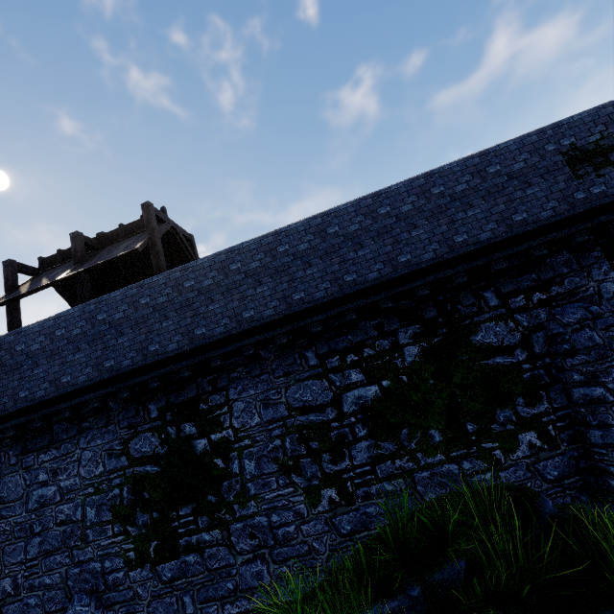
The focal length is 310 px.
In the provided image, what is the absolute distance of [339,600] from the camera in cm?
406

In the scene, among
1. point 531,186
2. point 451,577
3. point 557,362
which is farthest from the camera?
point 531,186

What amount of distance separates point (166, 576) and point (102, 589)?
1967 mm

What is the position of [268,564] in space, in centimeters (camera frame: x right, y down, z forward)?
(-99, 654, 779)

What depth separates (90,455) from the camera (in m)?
9.20

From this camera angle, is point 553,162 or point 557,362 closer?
point 557,362

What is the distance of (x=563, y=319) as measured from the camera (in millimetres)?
7359

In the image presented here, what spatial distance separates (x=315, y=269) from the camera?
8.52m

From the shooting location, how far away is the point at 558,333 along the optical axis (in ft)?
24.2

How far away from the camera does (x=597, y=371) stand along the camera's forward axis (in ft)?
22.0

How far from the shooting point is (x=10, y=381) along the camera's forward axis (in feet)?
31.6

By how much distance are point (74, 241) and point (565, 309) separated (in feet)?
50.9

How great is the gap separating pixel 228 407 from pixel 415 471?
17.0ft

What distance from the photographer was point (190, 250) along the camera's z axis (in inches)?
520

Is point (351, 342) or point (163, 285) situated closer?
point (351, 342)

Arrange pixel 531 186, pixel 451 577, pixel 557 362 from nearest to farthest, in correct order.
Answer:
pixel 451 577 < pixel 557 362 < pixel 531 186

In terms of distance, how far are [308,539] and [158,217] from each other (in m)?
11.5

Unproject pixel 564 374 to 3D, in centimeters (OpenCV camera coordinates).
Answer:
(607, 159, 723)

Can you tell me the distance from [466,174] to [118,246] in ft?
38.9

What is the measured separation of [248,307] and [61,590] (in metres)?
9.49

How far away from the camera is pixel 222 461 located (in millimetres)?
8477

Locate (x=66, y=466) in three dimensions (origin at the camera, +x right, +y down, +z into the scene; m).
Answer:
(-7.26, 4.83, 9.27)
